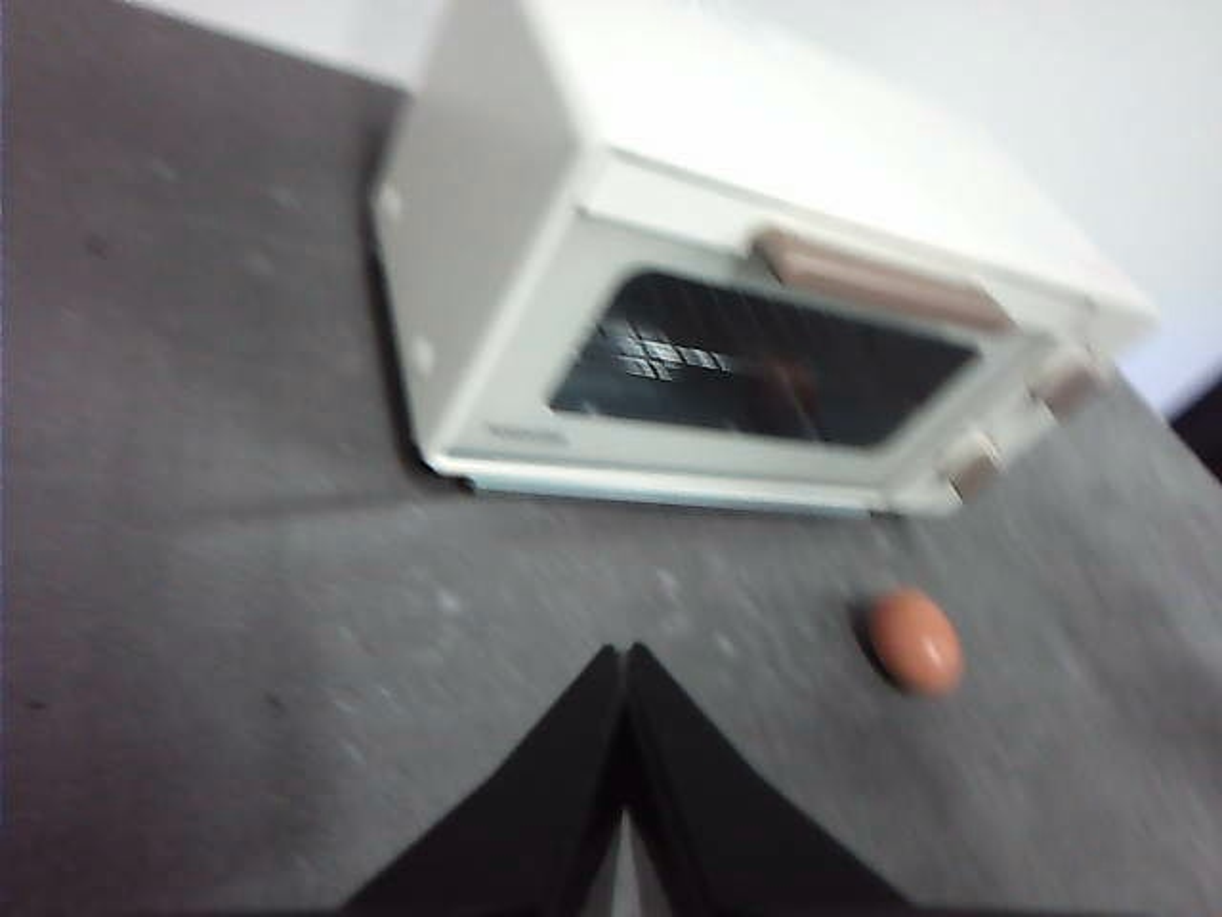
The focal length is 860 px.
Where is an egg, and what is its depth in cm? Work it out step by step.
Pixel: (913, 640)
Edges: (890, 592), (941, 694)
Apparent size = sqrt((941 - 890)**2 + (694 - 592)**2) = 114 px
Actual size ~ 6.1 cm
Depth = focal length * actual size / apparent size = 860 * 6.1 / 114 = 46.0 cm
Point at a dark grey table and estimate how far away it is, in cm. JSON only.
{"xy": [230, 633], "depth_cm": 32.9}
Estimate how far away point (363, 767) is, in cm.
31.9
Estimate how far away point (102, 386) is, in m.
0.374
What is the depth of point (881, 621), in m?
0.492
